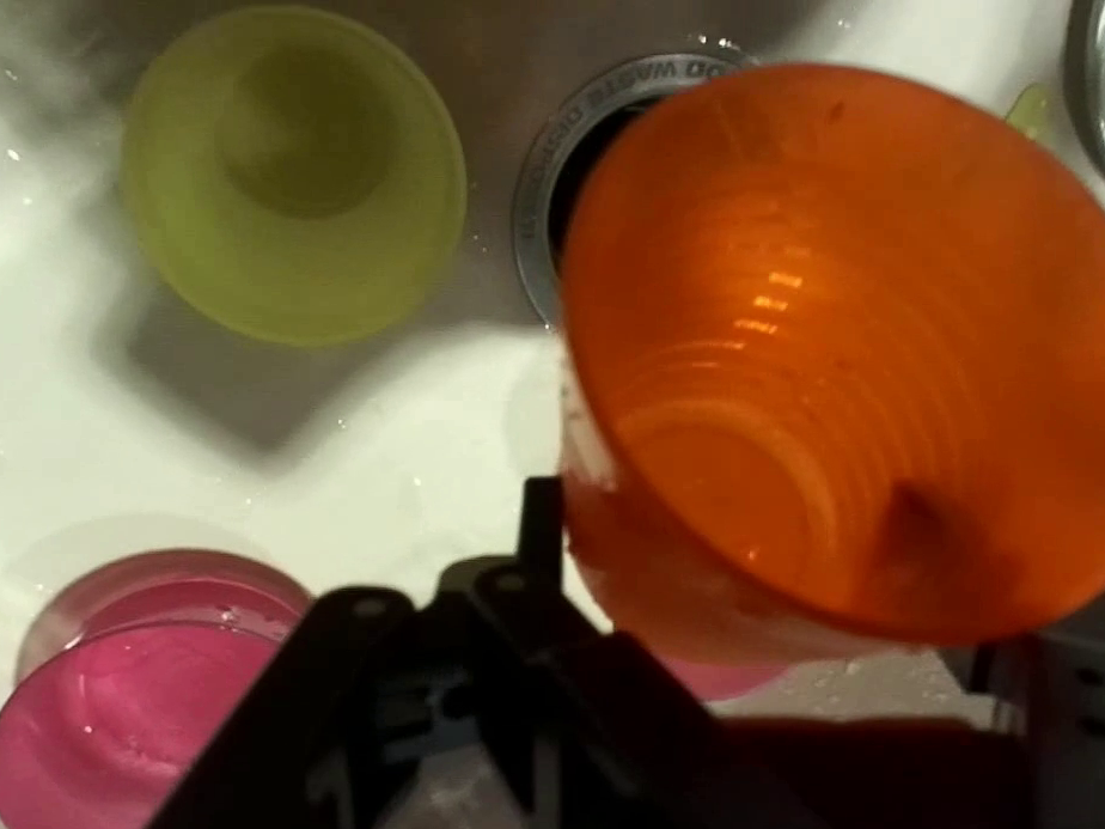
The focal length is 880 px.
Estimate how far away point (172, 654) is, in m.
0.32
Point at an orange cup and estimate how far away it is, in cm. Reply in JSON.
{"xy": [874, 383], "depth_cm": 14.7}
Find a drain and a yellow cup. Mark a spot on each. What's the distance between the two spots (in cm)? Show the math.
Drain: pixel (620, 96), depth ≈ 28.6 cm
Yellow cup: pixel (295, 176), depth ≈ 26.8 cm
Gap across the image ≈ 10.5 cm
Depth gap = 28.6 - 26.8 = 1.8 cm
Straight-line distance = sqrt(gap across the image^2 + depth gap^2) = sqrt(10.5^2 + 1.8^2) = 10.7 cm
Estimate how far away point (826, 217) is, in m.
0.13
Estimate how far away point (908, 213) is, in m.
0.12
